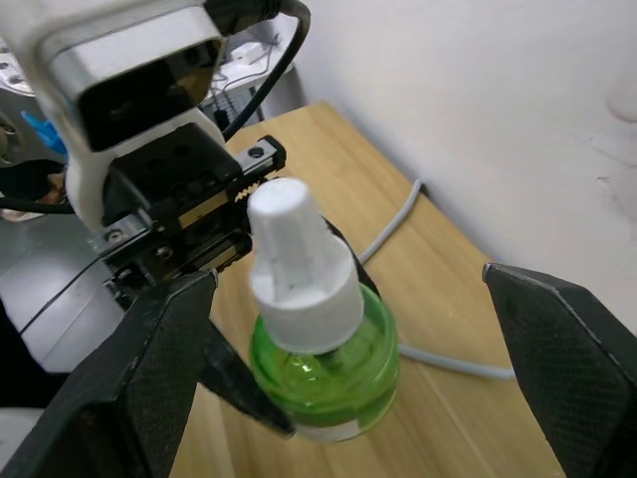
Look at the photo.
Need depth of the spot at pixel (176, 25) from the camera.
~0.090 m
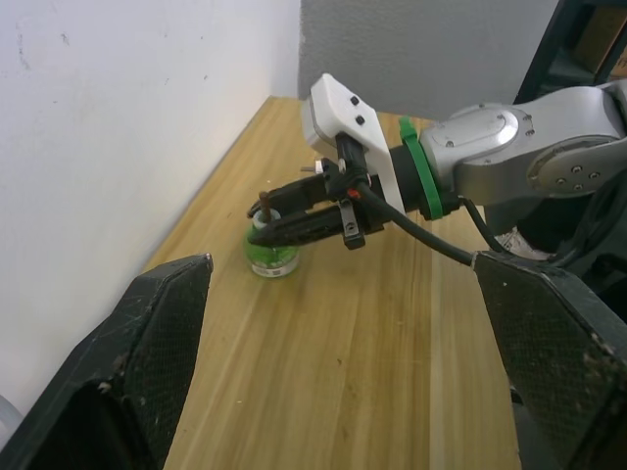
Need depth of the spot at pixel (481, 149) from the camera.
~0.242 m
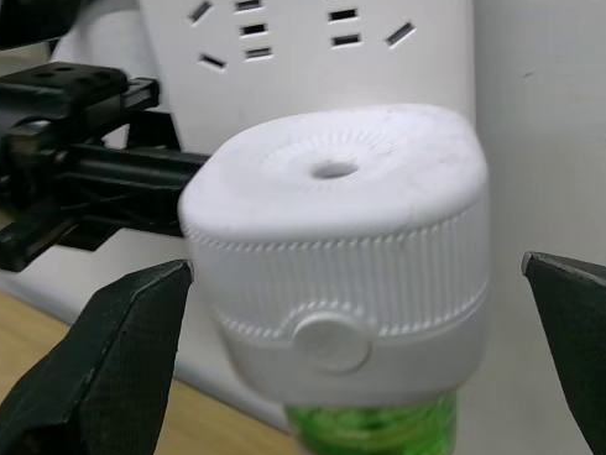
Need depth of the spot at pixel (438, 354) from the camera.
~0.094 m
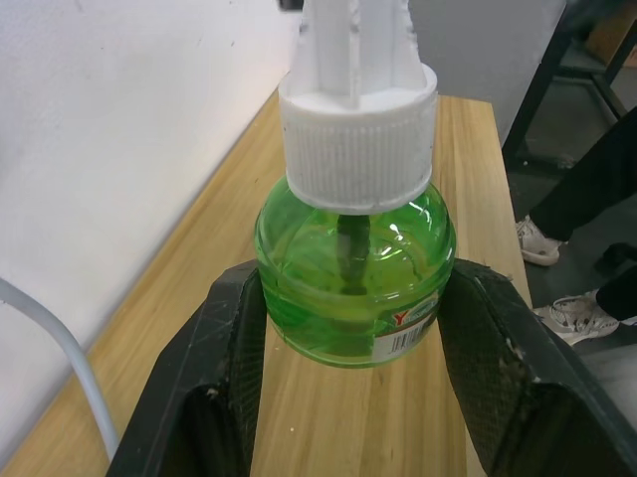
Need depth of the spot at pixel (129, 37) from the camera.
~0.254 m
